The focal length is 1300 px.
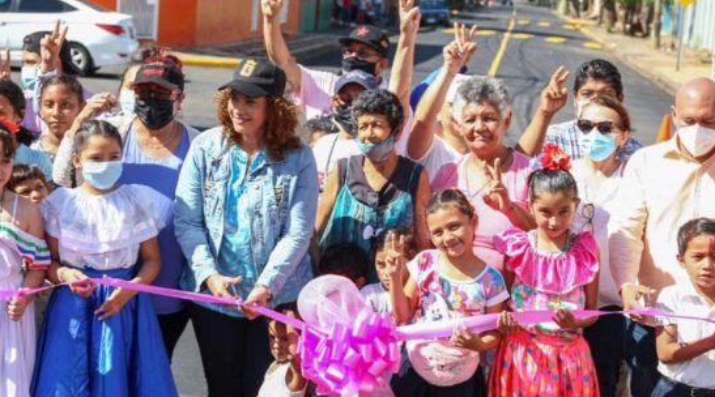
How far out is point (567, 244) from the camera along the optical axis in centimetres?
563

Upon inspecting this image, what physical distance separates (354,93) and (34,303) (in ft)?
6.61

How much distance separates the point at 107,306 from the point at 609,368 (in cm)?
240

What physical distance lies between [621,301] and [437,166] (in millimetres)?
1064

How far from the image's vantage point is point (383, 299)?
575 cm

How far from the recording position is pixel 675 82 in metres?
34.4

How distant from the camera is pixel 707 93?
5700mm

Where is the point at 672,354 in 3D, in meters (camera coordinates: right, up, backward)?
(1.32, -0.66, -5.50)

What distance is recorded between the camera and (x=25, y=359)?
18.1 feet

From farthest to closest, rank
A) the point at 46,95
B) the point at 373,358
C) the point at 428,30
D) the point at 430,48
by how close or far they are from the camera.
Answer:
the point at 428,30 → the point at 430,48 → the point at 46,95 → the point at 373,358

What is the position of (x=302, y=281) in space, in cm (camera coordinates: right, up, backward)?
(-25, -37, -578)

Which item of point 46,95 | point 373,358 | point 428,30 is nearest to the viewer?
point 373,358

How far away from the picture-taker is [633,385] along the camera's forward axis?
5924 millimetres

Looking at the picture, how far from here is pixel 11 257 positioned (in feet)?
18.1

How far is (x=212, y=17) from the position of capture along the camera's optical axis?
3735 cm

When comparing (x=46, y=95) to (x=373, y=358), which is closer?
(x=373, y=358)

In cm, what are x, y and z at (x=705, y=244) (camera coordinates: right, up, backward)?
(144, -19, -542)

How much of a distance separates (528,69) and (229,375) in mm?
32346

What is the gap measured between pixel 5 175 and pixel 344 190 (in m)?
1.50

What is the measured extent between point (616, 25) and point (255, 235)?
232 feet

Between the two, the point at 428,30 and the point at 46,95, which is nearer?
the point at 46,95

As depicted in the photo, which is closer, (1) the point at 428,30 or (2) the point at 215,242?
(2) the point at 215,242

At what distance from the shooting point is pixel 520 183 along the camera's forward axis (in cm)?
600
